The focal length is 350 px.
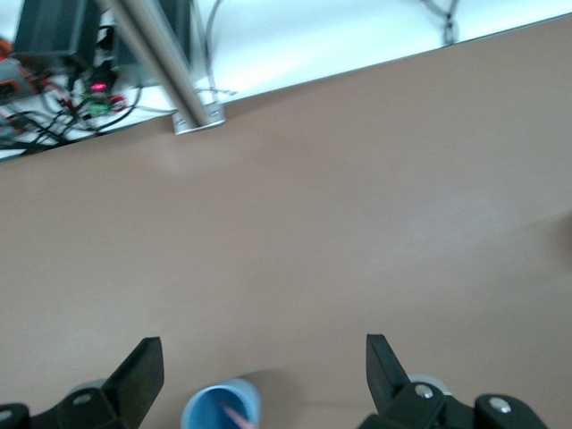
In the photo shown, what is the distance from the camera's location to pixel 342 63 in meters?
0.598

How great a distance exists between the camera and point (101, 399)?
10.4 centimetres

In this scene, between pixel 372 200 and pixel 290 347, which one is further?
pixel 372 200

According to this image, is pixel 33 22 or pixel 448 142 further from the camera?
pixel 33 22

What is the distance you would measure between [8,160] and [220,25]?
0.442m

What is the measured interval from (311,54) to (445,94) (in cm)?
23.8

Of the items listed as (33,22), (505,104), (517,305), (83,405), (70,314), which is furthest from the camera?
(33,22)

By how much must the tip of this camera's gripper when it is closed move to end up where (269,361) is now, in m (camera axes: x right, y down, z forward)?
(-0.016, 0.144, 0.319)

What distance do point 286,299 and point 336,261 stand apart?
9.2 cm

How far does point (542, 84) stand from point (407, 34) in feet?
0.770

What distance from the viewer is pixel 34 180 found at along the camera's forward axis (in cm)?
57.8

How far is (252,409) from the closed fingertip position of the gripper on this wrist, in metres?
0.277

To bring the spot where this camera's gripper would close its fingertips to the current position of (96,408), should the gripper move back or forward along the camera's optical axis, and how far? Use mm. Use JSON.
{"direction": "back", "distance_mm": 65}

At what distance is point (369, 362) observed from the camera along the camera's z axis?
0.143 meters

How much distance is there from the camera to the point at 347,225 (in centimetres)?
52.4

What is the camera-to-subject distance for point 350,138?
559 mm

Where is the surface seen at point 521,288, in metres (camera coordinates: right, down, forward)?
(0.330, 0.102, 0.485)

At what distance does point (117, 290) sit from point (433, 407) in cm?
52.4

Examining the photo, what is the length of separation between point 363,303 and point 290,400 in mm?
167

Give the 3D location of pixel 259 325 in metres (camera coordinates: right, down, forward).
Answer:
(-0.041, 0.158, 0.496)

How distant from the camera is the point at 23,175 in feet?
1.907

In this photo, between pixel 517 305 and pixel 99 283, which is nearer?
pixel 517 305

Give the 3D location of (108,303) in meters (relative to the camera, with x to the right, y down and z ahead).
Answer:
(-0.271, 0.132, 0.518)

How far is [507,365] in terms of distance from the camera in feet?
1.515

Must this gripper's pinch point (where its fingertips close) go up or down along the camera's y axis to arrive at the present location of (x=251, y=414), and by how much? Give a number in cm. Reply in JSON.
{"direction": "down", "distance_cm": 16.2}

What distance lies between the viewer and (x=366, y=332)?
1.587 feet

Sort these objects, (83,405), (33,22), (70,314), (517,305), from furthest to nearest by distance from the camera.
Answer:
1. (33,22)
2. (70,314)
3. (517,305)
4. (83,405)
